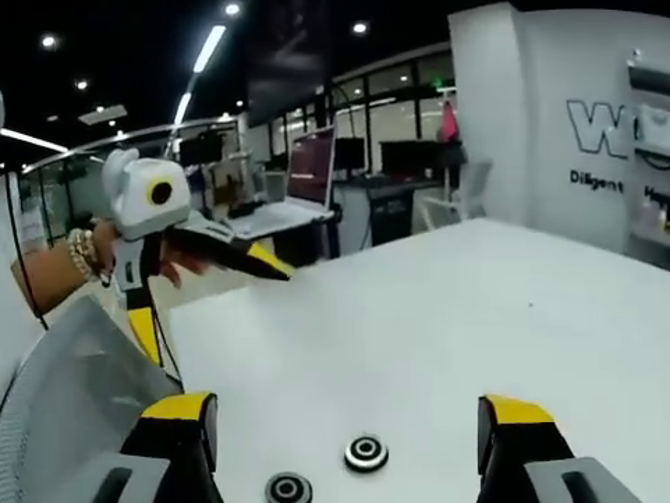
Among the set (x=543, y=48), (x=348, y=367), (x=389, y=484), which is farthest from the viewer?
(x=543, y=48)

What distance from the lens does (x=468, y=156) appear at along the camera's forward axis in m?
2.15

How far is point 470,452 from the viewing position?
0.751 ft

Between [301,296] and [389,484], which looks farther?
[301,296]

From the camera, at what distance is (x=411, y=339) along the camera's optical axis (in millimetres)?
433

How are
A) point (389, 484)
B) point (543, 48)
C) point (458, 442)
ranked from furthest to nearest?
point (543, 48) > point (458, 442) > point (389, 484)

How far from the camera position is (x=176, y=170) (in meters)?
0.24

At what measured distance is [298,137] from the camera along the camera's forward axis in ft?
3.08

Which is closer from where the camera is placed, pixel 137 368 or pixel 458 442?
pixel 458 442

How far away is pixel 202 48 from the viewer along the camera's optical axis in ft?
7.62

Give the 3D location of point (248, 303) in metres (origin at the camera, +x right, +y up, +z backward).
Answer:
(-0.176, -0.104, -0.575)

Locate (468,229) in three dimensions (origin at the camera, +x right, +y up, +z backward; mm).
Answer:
(482, 81, -986)

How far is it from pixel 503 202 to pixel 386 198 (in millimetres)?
927

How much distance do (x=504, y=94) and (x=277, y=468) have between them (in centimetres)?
247.5

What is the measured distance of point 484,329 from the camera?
431 mm

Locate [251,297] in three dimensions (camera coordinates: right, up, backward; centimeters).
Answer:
(-17.6, -9.6, -59.8)

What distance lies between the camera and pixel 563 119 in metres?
1.52

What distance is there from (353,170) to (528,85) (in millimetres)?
1857

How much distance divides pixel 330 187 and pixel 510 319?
53.0 cm

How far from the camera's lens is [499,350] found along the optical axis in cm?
37.5

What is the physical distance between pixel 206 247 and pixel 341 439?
24.4cm

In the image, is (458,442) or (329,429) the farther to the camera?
(329,429)

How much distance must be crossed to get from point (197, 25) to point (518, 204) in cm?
340.2
